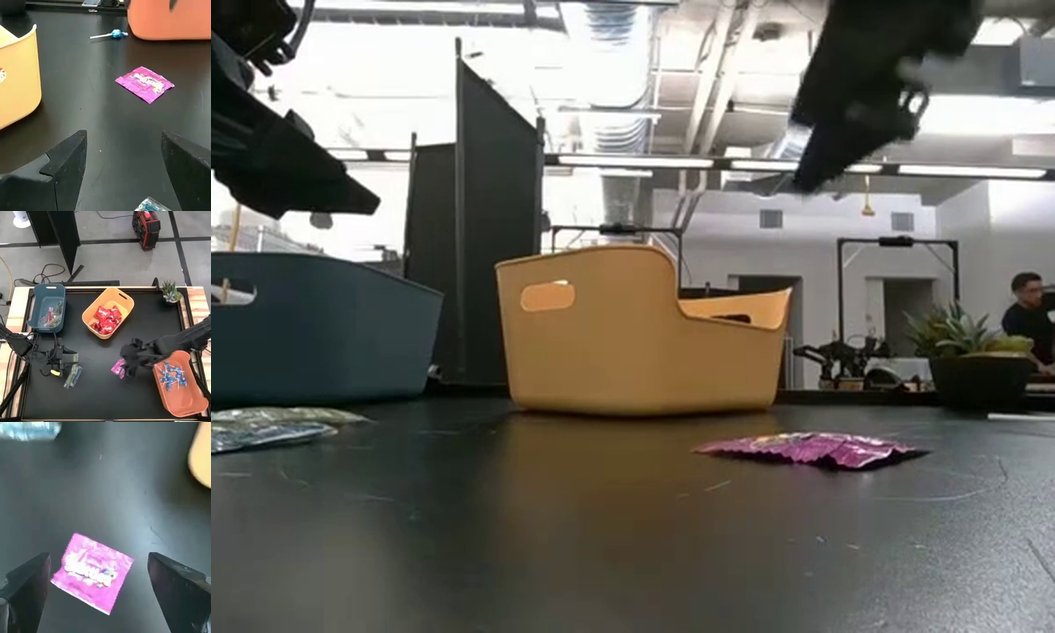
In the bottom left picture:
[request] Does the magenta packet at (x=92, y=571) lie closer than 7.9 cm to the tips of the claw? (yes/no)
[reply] No.
